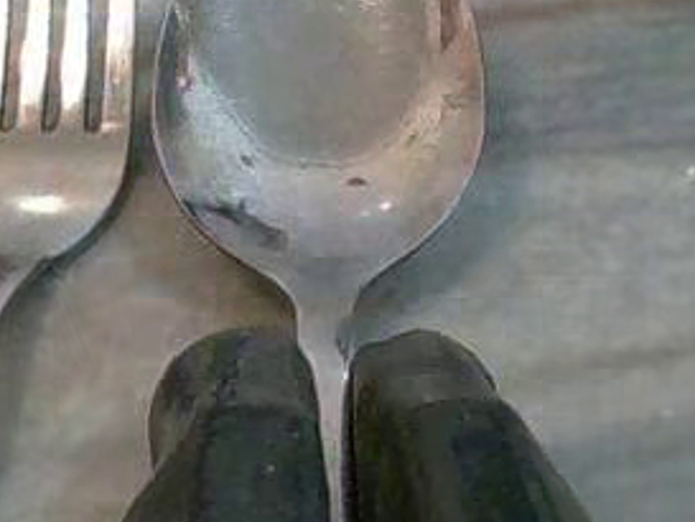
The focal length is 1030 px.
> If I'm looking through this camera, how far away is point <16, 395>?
Roughly 10.6 centimetres from the viewpoint.
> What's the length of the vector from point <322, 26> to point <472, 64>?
Straight line: 2.0 centimetres.
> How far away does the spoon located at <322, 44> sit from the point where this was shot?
Roughly 13.4 centimetres from the viewpoint.
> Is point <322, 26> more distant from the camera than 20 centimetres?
no
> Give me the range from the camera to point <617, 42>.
Somewhere near 15.1 centimetres.
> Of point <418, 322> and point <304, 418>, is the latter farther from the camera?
no
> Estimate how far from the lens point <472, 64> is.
Roughly 13.7 centimetres from the viewpoint.
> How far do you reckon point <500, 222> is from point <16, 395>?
Straight line: 5.9 centimetres.
